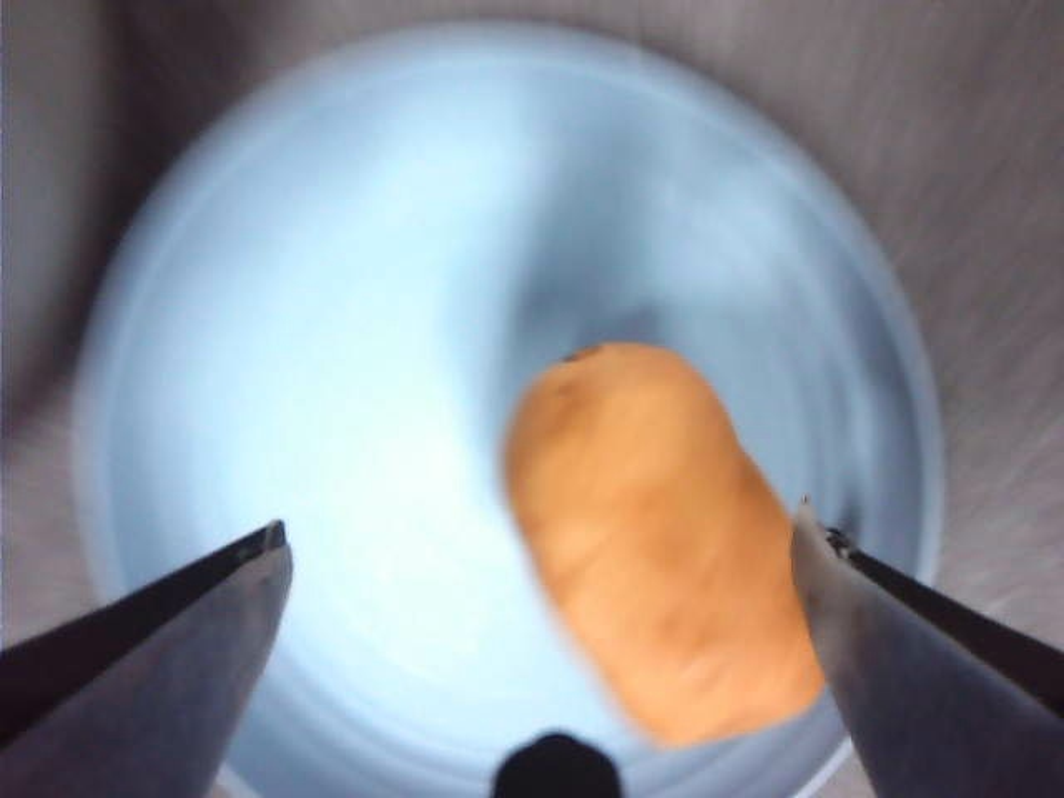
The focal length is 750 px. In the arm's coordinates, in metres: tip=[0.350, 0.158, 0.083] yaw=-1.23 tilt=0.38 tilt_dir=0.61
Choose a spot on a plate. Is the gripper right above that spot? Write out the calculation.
Plate: at (453, 206)
Spot straight below the gripper: (553, 523)
Gap right in the image ~ -0.030 m
Gap up in the image ~ 0.073 m
Image right, in the arm's axes = (cos(yaw), sin(yaw)) = (cos(-1.23), sin(-1.23)) = (0.334, -0.942)
Image up, in the arm's axes = (-sin(yaw), cos(yaw)) = (0.942, 0.334)
Move = gap right * image right + gap up * image up = -0.030 * (0.334, -0.942) + 0.073 * (0.942, 0.334) = (0.059, 0.053) m
Target = tip + move = (0.350, 0.158) + (0.059, 0.053) = (0.409, 0.211) m
Length of the move = sqrt(0.059**2 + 0.053**2) = 0.079 m
Lined up (within 0.02 m)? 0.079 >= 0.02, so no
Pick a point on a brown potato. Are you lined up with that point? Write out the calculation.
Brown potato: at (655, 527)
Spot straight below the gripper: (553, 523)
Gap right in the image ~ 0.021 m
Gap up in the image ~ 0.000 m
Image right, in the arm's axes = (cos(yaw), sin(yaw)) = (cos(-1.23), sin(-1.23)) = (0.334, -0.942)
Image up, in the arm's axes = (-sin(yaw), cos(yaw)) = (0.942, 0.334)
Move = gap right * image right + gap up * image up = 0.021 * (0.334, -0.942) + 0.000 * (0.942, 0.334) = (0.007, -0.020) m
Target = tip + move = (0.350, 0.158) + (0.007, -0.020) = (0.357, 0.138) m
Length of the move = sqrt(0.007**2 + (-0.020)**2) = 0.021 m
Lined up (within 0.02 m)? 0.021 >= 0.02, so no
